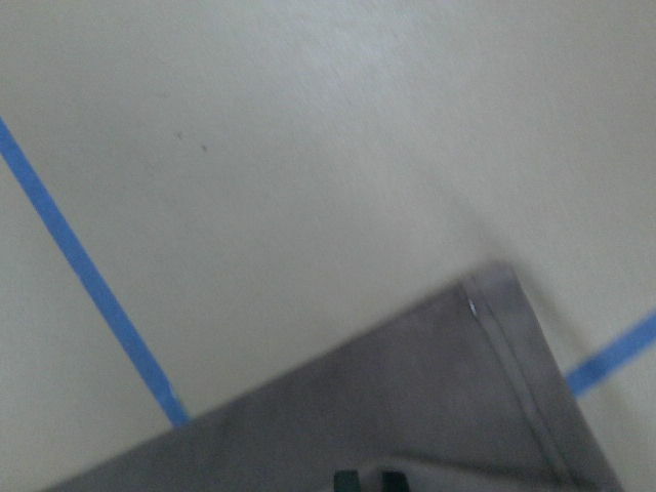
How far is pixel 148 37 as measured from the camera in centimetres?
23.2

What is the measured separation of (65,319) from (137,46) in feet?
0.45

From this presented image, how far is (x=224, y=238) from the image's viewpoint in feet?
0.72

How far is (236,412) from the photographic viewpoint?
212 millimetres

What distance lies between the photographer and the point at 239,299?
216 millimetres

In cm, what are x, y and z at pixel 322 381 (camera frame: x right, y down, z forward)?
(-0.3, 6.0, 20.7)

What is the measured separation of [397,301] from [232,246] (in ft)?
0.26

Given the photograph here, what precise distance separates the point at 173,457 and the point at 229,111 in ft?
0.53

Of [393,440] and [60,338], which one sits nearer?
[393,440]

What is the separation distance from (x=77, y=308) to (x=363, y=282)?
0.14 meters

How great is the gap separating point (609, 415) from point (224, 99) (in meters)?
0.21

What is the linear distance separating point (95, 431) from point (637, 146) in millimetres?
270

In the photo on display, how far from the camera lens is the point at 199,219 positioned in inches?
8.71

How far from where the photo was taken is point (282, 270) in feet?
0.70

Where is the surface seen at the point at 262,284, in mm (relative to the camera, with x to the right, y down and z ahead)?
(-30, 18, 215)

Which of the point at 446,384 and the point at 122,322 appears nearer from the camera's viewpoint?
the point at 446,384

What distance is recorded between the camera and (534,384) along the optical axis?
19.4 cm

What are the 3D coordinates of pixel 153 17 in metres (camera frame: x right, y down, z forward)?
(-0.086, -0.111, 0.232)

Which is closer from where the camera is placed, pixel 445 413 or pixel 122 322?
pixel 445 413

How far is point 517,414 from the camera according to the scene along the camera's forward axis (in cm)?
19.4

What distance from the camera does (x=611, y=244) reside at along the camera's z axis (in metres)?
0.19
